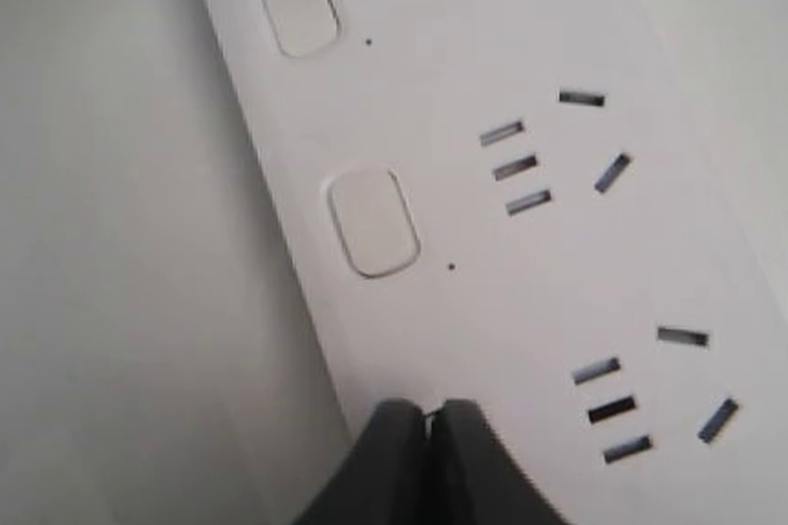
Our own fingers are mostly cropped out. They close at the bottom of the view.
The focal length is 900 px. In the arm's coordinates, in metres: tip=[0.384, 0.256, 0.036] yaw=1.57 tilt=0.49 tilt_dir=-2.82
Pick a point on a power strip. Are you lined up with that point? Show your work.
Power strip: pixel (394, 107)
Going straight down, the gripper lands at: (461, 466)
Offset right in the image ~ -0.012 m
Offset up in the image ~ 0.066 m
Image right, in the arm's axes = (cos(yaw), sin(yaw)) = (cos(1.57), sin(1.57)) = (0.001, 1.000)
Image up, in the arm's axes = (-sin(yaw), cos(yaw)) = (-1.000, 0.001)
Move = offset right * image right + offset up * image up = -0.012 * (0.001, 1.000) + 0.066 * (-1.000, 0.001) = (-0.066, -0.012) m
Goal = tip + move = (0.384, 0.256) + (-0.066, -0.012) = (0.318, 0.244) m
Length of the move = sqrt((-0.066)**2 + (-0.012)**2) = 0.067 m
Lined up (within 0.02 m)? 0.067 >= 0.02, so no
